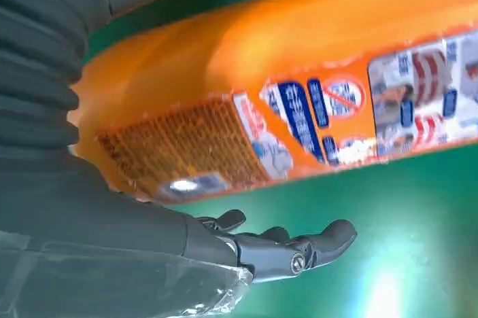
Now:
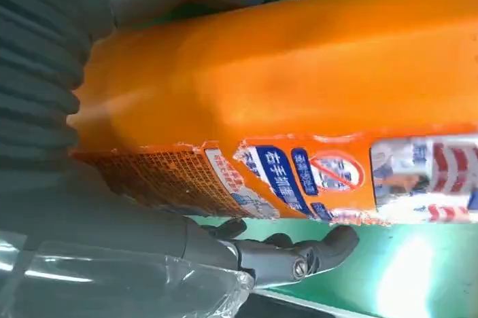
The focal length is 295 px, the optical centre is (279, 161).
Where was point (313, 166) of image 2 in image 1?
[325, 94]
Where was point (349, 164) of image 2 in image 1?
[353, 85]
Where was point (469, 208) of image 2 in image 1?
[444, 114]
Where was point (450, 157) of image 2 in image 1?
[424, 63]
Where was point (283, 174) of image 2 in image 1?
[300, 109]
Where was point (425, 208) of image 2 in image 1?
[413, 122]
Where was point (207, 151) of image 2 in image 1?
[235, 97]
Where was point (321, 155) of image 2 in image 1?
[331, 81]
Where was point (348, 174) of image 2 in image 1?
[353, 97]
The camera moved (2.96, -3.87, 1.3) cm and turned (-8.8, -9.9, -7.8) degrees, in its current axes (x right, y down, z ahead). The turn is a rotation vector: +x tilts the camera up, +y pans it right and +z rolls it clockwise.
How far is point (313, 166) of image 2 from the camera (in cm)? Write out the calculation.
In image 1: (325, 94)
Lens distortion: small
With the camera's turn undone = (325, 94) rotated by (8.8, 9.9, 7.8) degrees = (396, 51)
Parallax in y = 51 - 166 = -115 px
Pixels from centre = 51 - 161 = -110 px
Depth = (focal length * move down - pixels from centre * move ahead) / parallax = (295 * (-3.87) - (-110) * 1.3) / (-115) = (-1141.65 - (-143)) / (-115) = -998.65 / (-115) = 8.7 cm
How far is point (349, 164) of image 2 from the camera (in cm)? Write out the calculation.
In image 1: (353, 85)
Lens distortion: small
With the camera's turn undone = (353, 85) rotated by (8.8, 9.9, 7.8) degrees = (430, 43)
Parallax in y = 43 - 164 = -121 px
Pixels from centre = 43 - 161 = -118 px
Depth = (focal length * move down - pixels from centre * move ahead) / parallax = (295 * (-3.87) - (-118) * 1.3) / (-121) = (-1141.65 - (-153.4)) / (-121) = -988.25 / (-121) = 8.2 cm
